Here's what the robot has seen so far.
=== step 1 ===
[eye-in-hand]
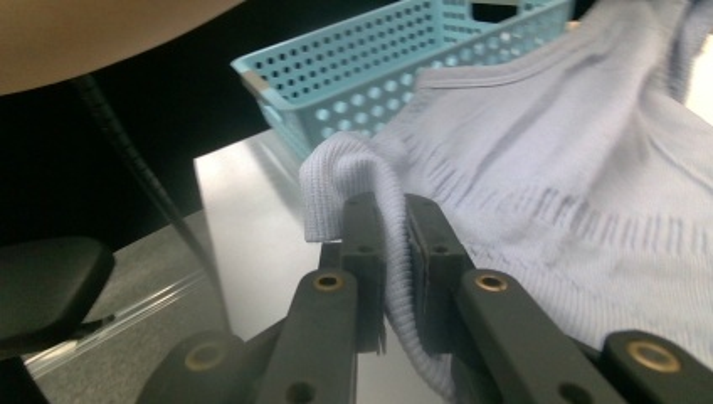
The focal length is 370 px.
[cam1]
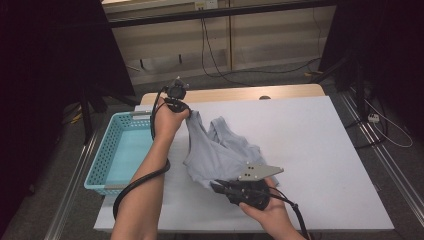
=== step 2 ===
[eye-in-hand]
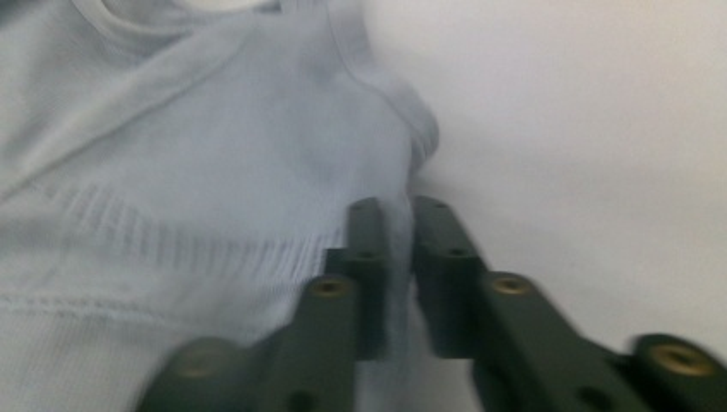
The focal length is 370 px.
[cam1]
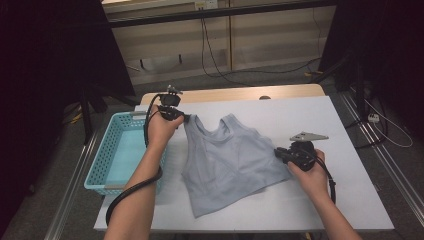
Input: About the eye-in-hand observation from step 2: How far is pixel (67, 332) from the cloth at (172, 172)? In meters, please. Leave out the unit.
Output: 0.078
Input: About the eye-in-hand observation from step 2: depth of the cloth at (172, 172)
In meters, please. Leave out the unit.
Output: 0.179
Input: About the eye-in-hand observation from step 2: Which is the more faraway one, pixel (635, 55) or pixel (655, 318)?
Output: pixel (635, 55)
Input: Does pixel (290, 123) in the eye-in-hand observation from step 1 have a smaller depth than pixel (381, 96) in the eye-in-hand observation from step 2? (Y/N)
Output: N
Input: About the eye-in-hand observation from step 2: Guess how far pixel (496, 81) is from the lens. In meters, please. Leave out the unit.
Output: 0.188
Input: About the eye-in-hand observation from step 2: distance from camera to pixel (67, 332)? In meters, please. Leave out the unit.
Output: 0.131
